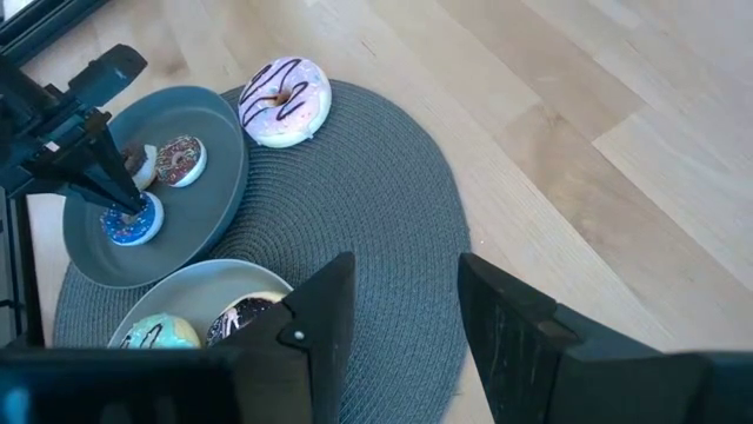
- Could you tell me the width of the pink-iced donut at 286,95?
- 8.1 centimeters
